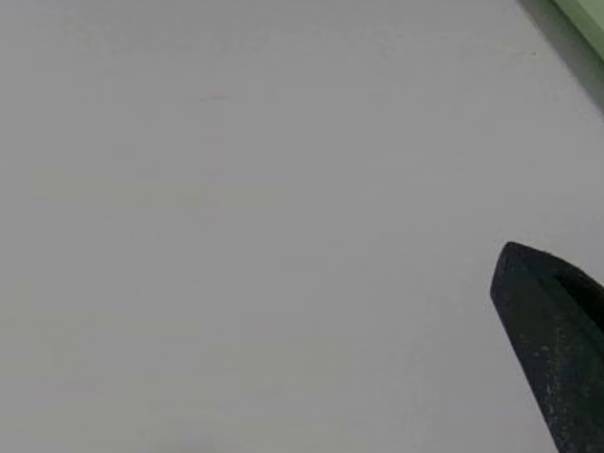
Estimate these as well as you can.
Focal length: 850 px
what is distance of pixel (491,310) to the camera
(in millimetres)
about 247 millimetres

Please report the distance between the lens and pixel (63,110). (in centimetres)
about 30.4 centimetres

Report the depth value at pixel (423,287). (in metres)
about 0.252 metres

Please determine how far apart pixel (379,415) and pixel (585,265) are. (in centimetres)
about 8.7 centimetres

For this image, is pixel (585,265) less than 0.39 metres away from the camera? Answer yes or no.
yes

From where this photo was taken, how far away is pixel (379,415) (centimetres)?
about 21.5 centimetres

